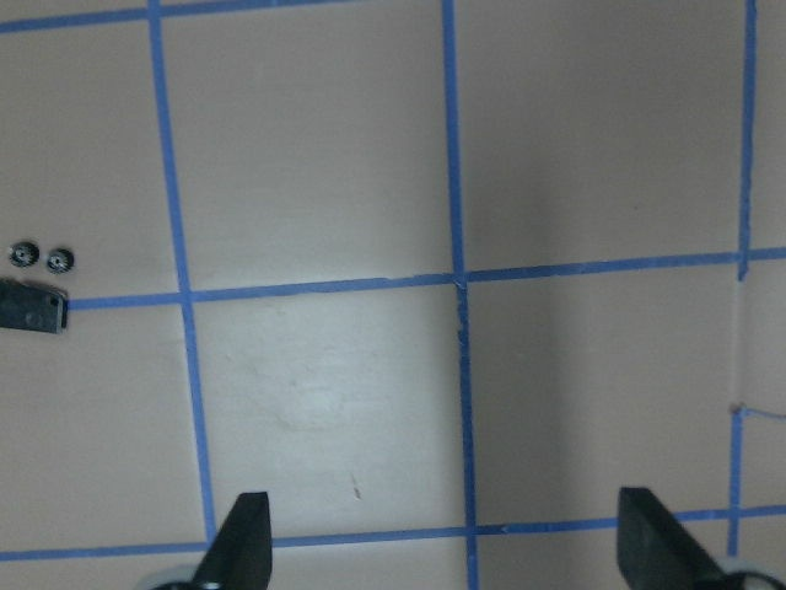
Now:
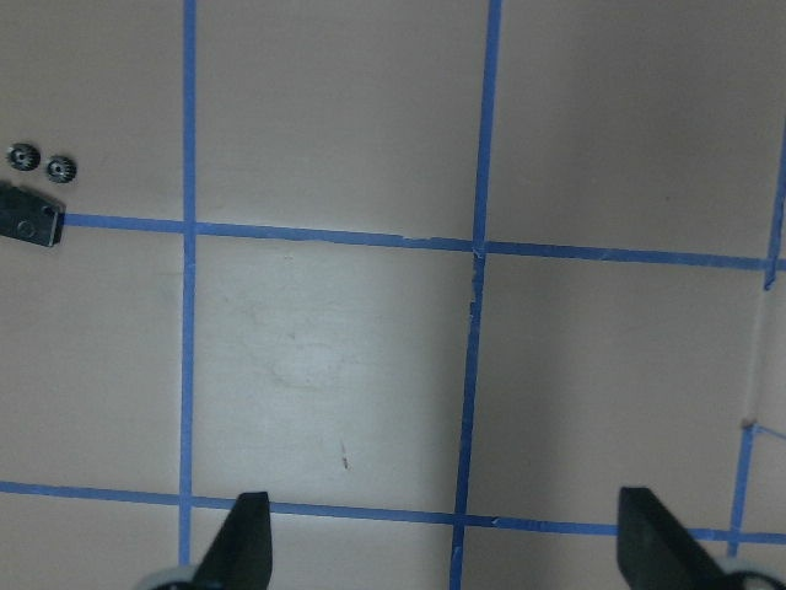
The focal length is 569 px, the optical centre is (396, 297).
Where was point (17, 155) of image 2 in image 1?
[18, 254]
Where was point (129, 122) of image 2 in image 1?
[113, 206]
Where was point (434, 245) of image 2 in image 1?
[415, 282]
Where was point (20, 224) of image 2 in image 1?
[28, 316]
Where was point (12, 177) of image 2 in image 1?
[15, 274]
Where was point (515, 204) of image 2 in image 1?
[487, 234]
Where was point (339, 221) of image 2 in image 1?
[324, 272]
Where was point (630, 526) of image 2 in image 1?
on the gripper
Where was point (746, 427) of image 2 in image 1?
[734, 411]
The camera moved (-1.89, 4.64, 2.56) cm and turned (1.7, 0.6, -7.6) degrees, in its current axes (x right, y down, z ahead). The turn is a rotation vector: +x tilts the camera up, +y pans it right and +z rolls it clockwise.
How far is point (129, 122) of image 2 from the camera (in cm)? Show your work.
Same point in image 1: (113, 206)
Lens distortion: small
Corrected for the turn = (113, 206) rotated by (-1.7, -0.6, 7.6) degrees = (120, 186)
Disparity in y = 186 - 122 = 64 px
Pixels from centre = 186 - 297 = -111 px
Depth = (focal length * move down - pixels from centre * move ahead) / disparity = (569 * 4.64 - (-111) * 2.56) / 64 = (2640.16 - (-284.16)) / 64 = 2924.32 / 64 = 45.7 cm
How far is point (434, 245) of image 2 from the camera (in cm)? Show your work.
Same point in image 1: (415, 282)
Lens distortion: small
Corrected for the turn = (415, 282) rotated by (-1.7, -0.6, 7.6) degrees = (410, 301)
Disparity in y = 301 - 245 = 56 px
Pixels from centre = 301 - 297 = 4 px
Depth = (focal length * move down - pixels from centre * move ahead) / disparity = (569 * 4.64 - 4 * 2.56) / 56 = (2640.16 - 10.24) / 56 = 2629.92 / 56 = 47.0 cm
